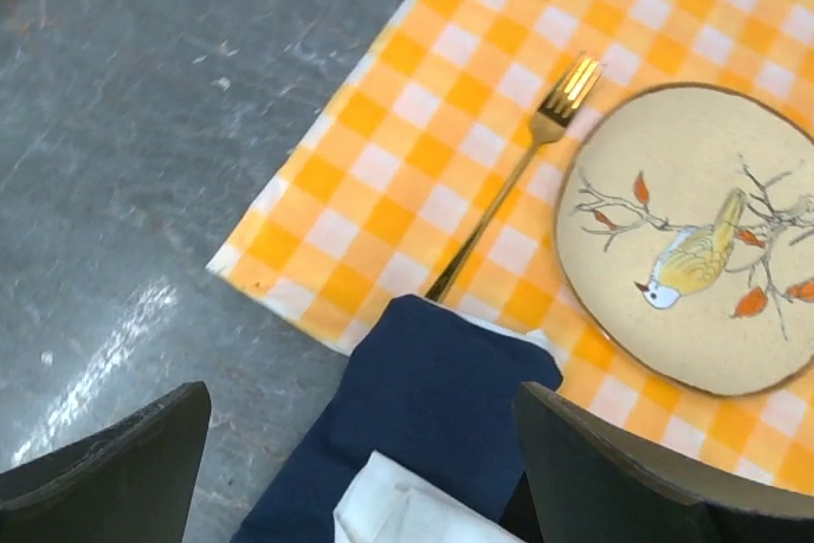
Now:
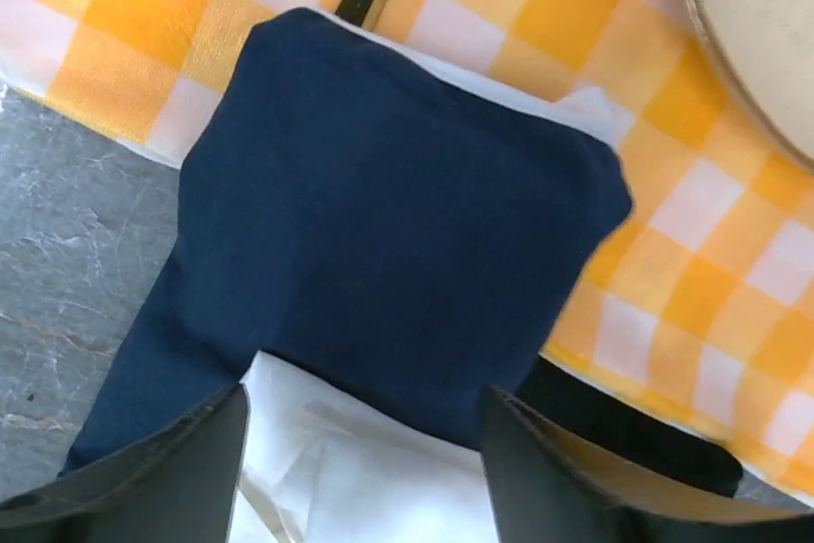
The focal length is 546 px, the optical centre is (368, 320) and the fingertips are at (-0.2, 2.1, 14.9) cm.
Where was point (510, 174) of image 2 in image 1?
[503, 360]
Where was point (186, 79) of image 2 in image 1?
[355, 320]
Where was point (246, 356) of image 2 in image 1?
[364, 456]
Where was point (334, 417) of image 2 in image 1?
[413, 487]
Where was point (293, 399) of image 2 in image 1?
[391, 478]
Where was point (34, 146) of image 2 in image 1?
[277, 344]
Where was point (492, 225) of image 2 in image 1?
[495, 383]
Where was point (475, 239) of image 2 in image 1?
[487, 390]
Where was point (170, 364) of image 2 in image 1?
[320, 461]
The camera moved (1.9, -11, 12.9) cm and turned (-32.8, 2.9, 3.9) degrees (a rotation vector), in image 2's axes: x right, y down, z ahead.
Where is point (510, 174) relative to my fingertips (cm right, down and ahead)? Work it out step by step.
Same point in image 1: (503, 360)
Lens distortion: small
Corrected for the turn = (503, 360) rotated by (32.8, -2.9, -3.9) degrees = (481, 14)
Disparity in y = 14 - 174 = -160 px
Pixels from centre = 14 - 320 = -306 px
Depth = (focal length * move down - pixels from centre * move ahead) / disparity = (546 * (-11) - (-306) * 12.9) / (-160) = (-6006 - (-3947.4)) / (-160) = -2058.6 / (-160) = 12.9 cm
Right of the camera = (x - centre x) * depth / focal length = (510 - 368) * 12.9 / 546 = 3.4 cm
Down from the camera = (y - centre y) * depth / focal length = (174 - 320) * 12.9 / 546 = -3.4 cm
From the fingertips = (right, down, depth) - fingertips = (3.4, -3.4, 12.9) - (-0.2, 2.1, 14.9) = (3.6, -5.5, -2.0) cm
Would the fingertips close on that exact spot? no
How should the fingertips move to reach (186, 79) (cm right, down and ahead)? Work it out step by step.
Same point in image 1: (355, 320)
Lens distortion: small
Corrected for the turn = (355, 320) rotated by (32.8, -2.9, -3.9) degrees = (309, -30)
Disparity in x = 309 - 186 = 123 px
Pixels from centre = 309 - 368 = -59 px
Depth = (focal length * move right - pixels from centre * move ahead) / disparity = (546 * 1.9 - (-59) * 12.9) / 123 = (1037.4 - (-761.1)) / 123 = 1798.5 / 123 = 14.6 cm
Right of the camera = (x - centre x) * depth / focal length = (186 - 368) * 14.6 / 546 = -4.9 cm
Down from the camera = (y - centre y) * depth / focal length = (79 - 320) * 14.6 / 546 = -6.4 cm
From the fingertips = (right, down, depth) - fingertips = (-4.9, -6.4, 14.6) - (-0.2, 2.1, 14.9) = (-4.7, -8.5, -0.3) cm
Would the fingertips close on that exact spot? no
